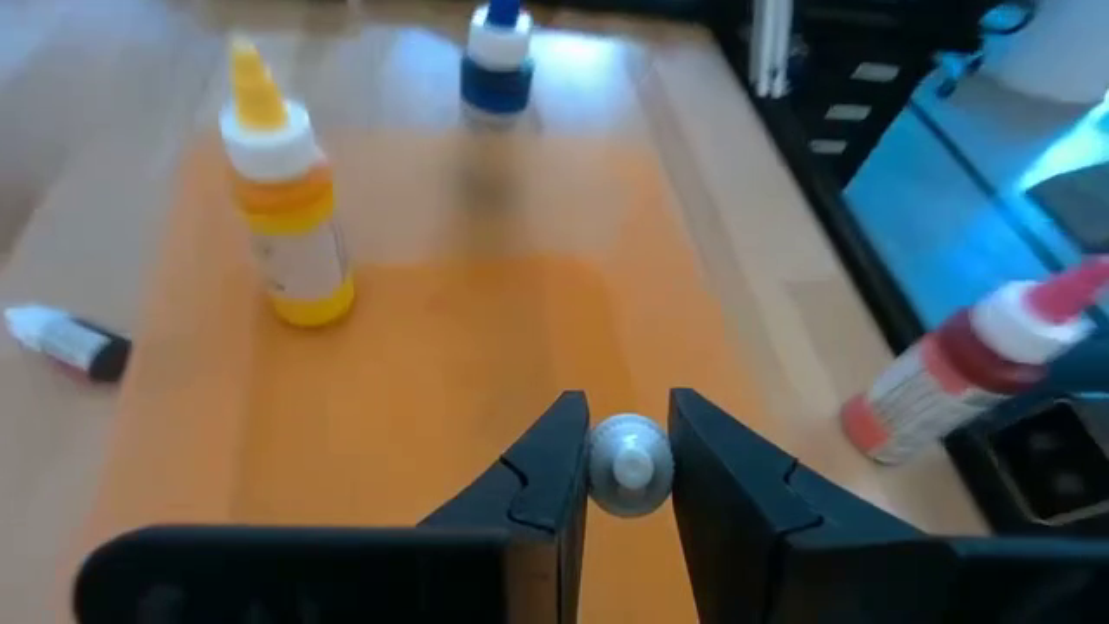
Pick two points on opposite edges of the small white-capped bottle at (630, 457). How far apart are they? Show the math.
Real size ≈ 1.7 cm
Endpoints: (630, 413), (630, 517)
Apparent size = 517 − 413 = 104 px
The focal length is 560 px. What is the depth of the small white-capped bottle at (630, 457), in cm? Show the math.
Distance = focal length × real size ÷ apparent size = 560 × 1.7 ÷ 104 = 9.2 cm
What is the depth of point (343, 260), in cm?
23.5
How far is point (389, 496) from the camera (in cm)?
20.9
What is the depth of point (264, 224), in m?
0.20
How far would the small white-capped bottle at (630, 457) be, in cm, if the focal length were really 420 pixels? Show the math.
Distance = focal length × real size ÷ apparent size = 420 × 1.7 ÷ 104 = 6.9 cm
